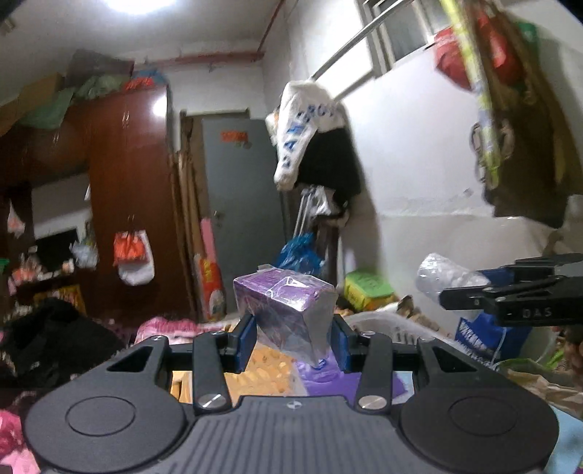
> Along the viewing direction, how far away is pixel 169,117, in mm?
About 2100 mm.
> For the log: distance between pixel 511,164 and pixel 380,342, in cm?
About 54.6 cm.
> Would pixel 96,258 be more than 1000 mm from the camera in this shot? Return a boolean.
True
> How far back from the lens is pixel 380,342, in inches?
About 4.0 in.
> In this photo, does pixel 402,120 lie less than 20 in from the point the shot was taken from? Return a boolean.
False
